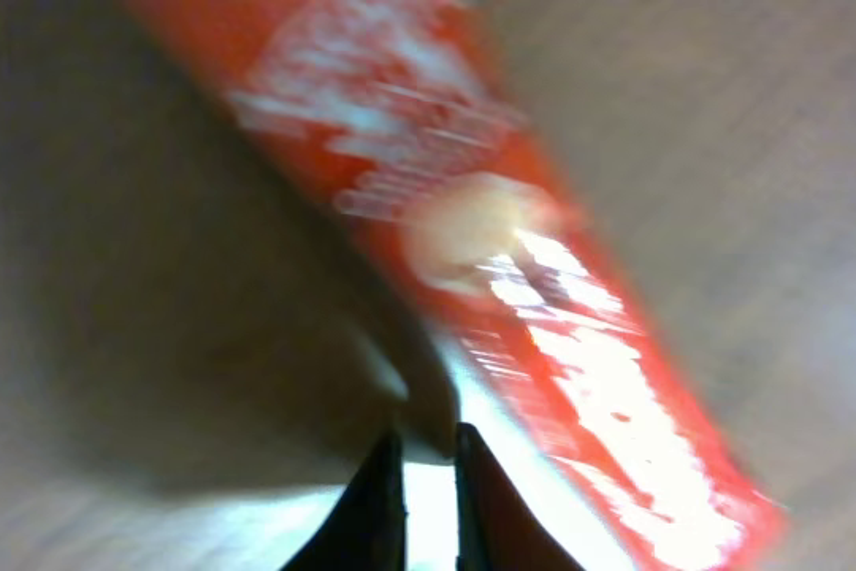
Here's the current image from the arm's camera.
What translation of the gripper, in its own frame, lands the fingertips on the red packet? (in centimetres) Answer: Left 0.7 cm, up 6.8 cm, back 0.4 cm.
